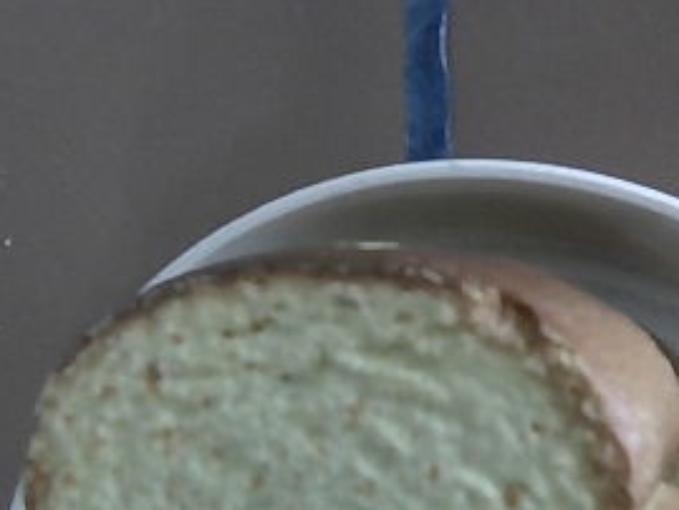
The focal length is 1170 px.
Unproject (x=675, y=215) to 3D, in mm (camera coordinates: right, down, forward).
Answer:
(57, -7, 192)

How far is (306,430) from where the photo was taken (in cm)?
15.1

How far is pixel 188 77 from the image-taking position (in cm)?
24.9

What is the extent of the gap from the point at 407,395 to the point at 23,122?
15.6cm

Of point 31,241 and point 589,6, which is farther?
point 31,241

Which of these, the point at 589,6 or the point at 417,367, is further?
the point at 589,6

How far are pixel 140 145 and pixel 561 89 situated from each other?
0.094 m

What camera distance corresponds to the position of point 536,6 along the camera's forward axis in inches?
8.34

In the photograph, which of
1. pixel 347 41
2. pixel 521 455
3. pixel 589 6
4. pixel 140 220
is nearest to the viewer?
pixel 521 455

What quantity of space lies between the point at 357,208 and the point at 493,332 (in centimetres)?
7.2

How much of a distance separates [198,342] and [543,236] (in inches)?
2.65

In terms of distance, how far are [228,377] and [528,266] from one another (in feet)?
0.196

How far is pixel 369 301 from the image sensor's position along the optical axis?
0.483ft

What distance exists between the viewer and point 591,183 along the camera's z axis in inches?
7.69

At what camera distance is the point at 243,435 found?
0.509 ft

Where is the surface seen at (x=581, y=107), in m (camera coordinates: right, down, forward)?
(0.044, -0.027, 0.209)

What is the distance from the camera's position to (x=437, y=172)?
200mm

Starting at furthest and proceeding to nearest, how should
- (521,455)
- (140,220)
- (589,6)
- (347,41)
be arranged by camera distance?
(140,220), (347,41), (589,6), (521,455)

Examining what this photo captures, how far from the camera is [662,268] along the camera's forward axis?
0.193 meters

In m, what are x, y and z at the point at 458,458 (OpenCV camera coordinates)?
(0.014, 0.025, 0.141)

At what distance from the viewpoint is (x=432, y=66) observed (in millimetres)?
223

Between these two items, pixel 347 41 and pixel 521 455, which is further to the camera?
pixel 347 41

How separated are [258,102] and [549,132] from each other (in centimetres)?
6.2
